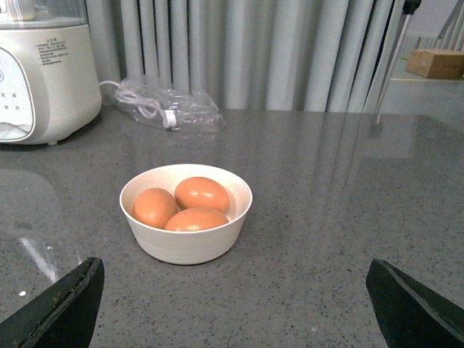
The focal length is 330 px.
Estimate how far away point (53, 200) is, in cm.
37.4
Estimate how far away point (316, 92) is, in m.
0.687
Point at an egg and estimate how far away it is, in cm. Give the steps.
Position in the image: (196, 191)
Endpoints: (174, 191), (228, 196)
Size in the image = √((228 - 174)² + (196 - 191)²) = 54 px
Actual size ≈ 5.4 cm
Depth = focal length × actual size / size in the image = 330 × 5.4 / 54 = 33.0 cm
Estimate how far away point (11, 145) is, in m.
0.511
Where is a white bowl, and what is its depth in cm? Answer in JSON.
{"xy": [169, 246], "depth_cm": 26.1}
